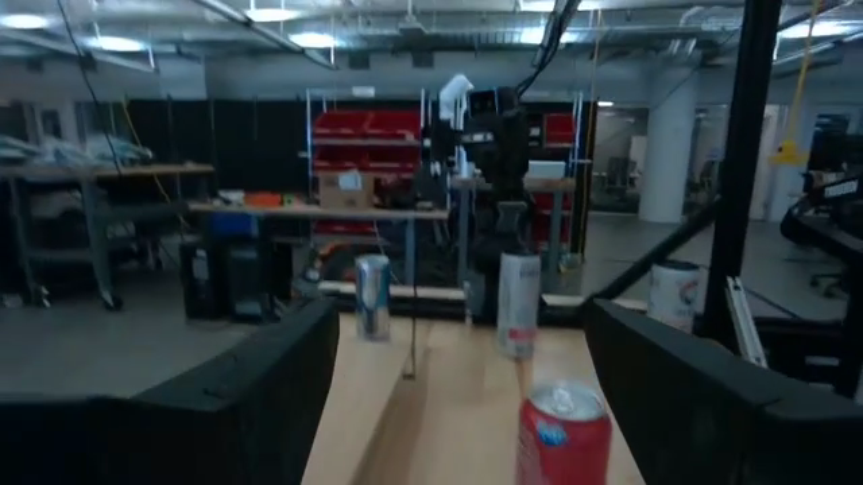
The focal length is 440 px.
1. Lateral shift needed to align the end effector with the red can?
0.076 m right
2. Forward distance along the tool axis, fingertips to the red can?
Approx. 0.135 m
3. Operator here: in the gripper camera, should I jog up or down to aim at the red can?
Down
